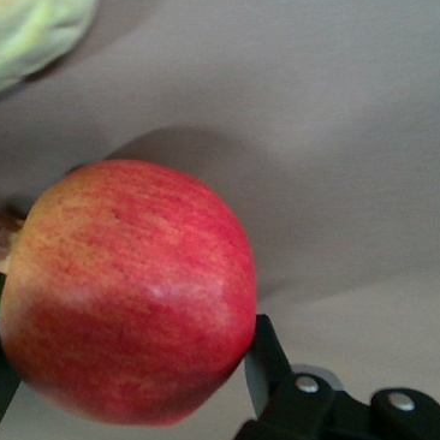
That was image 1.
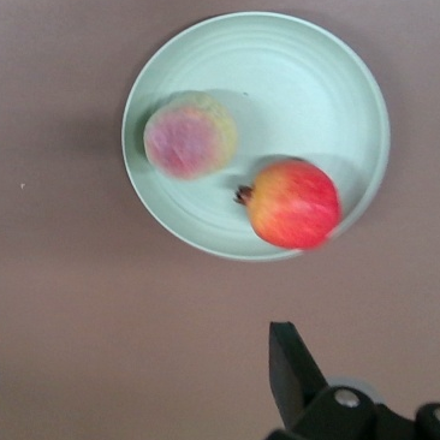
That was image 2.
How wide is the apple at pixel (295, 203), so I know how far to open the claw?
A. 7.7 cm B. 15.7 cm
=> A
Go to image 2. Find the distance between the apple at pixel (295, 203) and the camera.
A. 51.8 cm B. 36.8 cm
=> B
